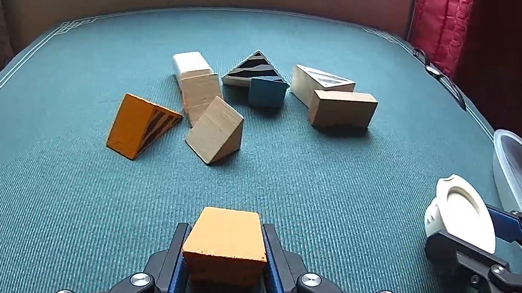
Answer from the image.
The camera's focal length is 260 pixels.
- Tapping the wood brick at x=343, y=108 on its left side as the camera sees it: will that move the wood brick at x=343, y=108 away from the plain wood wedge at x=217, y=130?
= yes
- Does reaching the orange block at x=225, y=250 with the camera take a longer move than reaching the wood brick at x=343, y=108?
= no
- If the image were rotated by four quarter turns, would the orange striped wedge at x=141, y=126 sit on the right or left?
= left
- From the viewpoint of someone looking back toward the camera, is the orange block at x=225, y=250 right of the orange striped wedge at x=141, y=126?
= no
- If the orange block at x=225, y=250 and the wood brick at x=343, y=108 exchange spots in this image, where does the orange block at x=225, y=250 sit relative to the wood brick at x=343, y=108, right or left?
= right
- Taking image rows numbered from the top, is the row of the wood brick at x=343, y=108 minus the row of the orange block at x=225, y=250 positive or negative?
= negative
